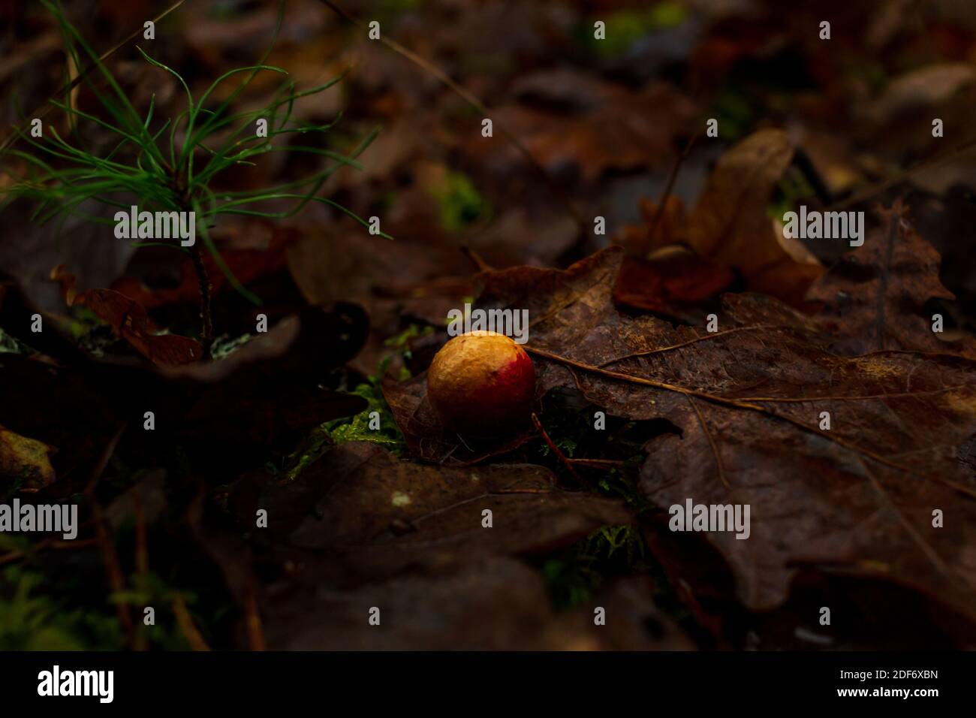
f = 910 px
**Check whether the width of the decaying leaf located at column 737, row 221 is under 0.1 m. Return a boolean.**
True

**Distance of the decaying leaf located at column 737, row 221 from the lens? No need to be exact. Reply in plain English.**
Maybe 0.19 m.

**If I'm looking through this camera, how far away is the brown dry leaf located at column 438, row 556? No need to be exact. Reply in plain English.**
0.12 m, roughly.

